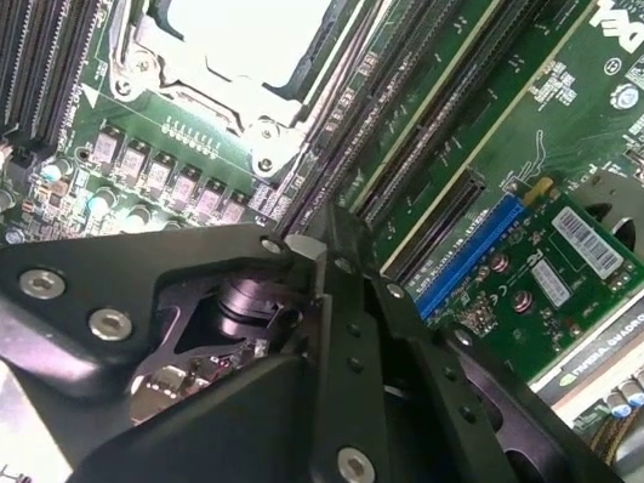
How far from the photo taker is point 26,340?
65mm

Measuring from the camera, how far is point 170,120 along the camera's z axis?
171 mm

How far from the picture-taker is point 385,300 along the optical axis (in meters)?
0.12

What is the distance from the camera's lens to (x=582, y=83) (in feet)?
0.53

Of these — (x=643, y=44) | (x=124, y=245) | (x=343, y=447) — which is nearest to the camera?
(x=343, y=447)

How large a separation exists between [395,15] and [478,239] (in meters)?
0.09

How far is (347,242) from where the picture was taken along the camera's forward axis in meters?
0.14

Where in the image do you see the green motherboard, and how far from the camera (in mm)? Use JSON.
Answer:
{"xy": [524, 128], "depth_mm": 171}

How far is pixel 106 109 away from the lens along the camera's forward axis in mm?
170

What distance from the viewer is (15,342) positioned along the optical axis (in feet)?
0.21

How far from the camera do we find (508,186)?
7.12 inches

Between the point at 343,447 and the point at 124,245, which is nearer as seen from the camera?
the point at 343,447

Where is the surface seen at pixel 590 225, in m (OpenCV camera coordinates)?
(0.077, -0.005, 0.141)

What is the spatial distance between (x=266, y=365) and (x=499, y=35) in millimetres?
129

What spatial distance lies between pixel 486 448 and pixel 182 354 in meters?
0.06

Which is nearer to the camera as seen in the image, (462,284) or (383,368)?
(383,368)

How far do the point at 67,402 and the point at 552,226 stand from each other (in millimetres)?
144

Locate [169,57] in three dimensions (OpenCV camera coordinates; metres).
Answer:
(-0.050, -0.060, 0.156)
